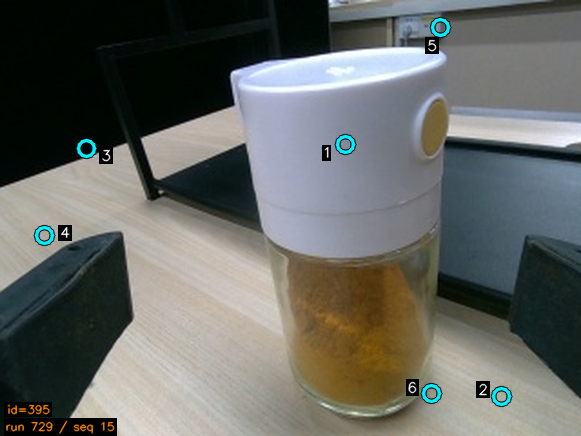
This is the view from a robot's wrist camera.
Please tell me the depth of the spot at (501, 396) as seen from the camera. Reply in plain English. The distance from the camera to the spot at (501, 396) is 0.158 metres.
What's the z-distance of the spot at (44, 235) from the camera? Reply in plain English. The camera sees the spot at (44, 235) at a depth of 0.334 metres.
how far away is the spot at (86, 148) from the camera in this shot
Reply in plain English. The estimated depth of the spot at (86, 148) from the camera is 1.162 metres.
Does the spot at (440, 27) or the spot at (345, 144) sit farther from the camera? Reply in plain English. Of the two, the spot at (440, 27) and the spot at (345, 144), the farther is the spot at (440, 27).
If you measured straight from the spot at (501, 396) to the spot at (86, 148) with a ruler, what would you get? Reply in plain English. The spot at (86, 148) lies at a distance from the spot at (501, 396) of about 1.254 metres.
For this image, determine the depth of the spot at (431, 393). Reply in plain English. From where the picture was taken, the spot at (431, 393) is about 0.163 metres away.
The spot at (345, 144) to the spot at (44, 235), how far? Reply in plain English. The spot at (345, 144) and the spot at (44, 235) sit about 0.328 metres from each other.
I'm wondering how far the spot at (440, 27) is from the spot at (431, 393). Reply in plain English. distance from the spot at (431, 393) to the spot at (440, 27) is roughly 1.644 metres
